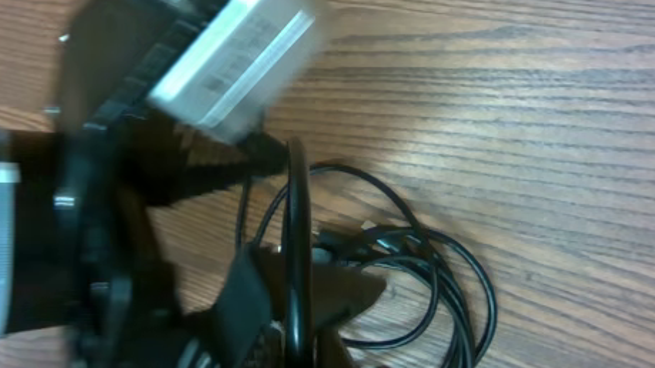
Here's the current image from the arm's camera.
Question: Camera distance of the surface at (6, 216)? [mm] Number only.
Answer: 113

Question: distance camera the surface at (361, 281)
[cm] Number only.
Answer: 16.8

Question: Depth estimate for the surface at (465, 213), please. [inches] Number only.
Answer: 11.1

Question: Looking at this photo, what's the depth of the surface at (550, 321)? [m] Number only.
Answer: 0.267

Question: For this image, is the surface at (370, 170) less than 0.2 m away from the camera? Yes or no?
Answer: No.

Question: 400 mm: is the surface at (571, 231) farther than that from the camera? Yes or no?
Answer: No.

